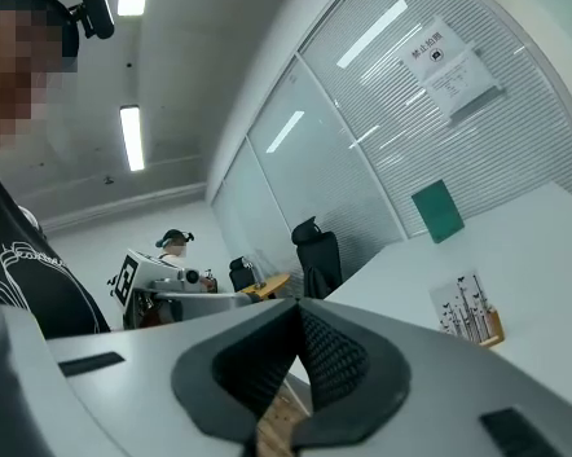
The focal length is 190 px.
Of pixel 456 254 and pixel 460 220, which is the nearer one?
pixel 456 254

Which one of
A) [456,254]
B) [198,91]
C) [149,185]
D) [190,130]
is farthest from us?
[149,185]

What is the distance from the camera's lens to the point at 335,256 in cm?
129.0

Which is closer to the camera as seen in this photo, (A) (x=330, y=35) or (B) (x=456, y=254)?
(B) (x=456, y=254)

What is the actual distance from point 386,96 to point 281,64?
1.07m

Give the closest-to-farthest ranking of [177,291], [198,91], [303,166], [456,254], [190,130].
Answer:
[177,291]
[456,254]
[303,166]
[198,91]
[190,130]

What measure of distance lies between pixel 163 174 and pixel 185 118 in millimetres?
1383

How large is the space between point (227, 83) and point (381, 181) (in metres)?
2.44

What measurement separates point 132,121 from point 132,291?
248.4cm

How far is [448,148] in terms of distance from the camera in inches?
29.84

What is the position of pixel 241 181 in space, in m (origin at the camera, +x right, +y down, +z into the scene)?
(-0.631, -0.643, 2.665)

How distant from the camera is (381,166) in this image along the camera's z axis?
109.9cm

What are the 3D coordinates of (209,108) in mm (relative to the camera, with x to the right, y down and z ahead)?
(-1339, -1987, 2843)

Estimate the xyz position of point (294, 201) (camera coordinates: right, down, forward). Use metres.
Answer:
(0.080, -0.265, 1.893)

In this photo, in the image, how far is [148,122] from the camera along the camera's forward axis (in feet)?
8.40

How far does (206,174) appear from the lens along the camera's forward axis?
12.414ft

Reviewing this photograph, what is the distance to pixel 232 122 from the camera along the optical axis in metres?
2.35

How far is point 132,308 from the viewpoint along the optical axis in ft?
0.60

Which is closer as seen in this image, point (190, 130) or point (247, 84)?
point (247, 84)

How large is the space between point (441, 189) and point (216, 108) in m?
3.11

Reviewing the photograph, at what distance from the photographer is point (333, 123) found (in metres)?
1.26

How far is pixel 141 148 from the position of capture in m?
2.18

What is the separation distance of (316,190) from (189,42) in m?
2.44
